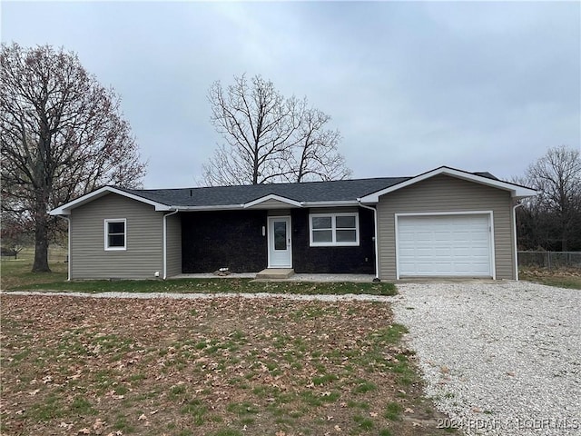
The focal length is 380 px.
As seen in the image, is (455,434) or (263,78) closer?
(455,434)

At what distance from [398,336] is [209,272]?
1034 cm

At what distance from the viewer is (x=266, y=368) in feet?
15.7

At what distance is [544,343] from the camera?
18.3ft

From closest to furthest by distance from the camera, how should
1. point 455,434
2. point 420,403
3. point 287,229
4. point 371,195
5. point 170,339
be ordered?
point 455,434
point 420,403
point 170,339
point 371,195
point 287,229

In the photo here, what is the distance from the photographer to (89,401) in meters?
4.00

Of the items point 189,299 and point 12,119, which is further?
point 12,119

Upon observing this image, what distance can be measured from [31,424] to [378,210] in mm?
10468

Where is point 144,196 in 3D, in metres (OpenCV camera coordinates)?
(-5.50, -0.80, 14.26)

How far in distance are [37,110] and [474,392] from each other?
2177 centimetres

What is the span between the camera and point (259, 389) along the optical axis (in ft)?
13.6

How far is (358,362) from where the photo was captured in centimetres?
489

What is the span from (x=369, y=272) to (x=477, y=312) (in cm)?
617

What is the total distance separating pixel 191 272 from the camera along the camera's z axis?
603 inches

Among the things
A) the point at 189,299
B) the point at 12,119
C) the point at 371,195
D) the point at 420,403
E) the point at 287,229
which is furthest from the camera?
the point at 12,119

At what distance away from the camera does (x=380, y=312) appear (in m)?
7.79

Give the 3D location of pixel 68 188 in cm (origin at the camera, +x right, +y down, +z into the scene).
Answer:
(-1145, -152, 1950)

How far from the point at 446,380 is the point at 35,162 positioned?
2140 cm

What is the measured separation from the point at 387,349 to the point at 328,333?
3.86 ft

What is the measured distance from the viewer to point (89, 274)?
48.5 feet

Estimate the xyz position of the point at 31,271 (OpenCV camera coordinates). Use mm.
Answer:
(-13144, 2693, 19172)

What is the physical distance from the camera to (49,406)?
3916mm
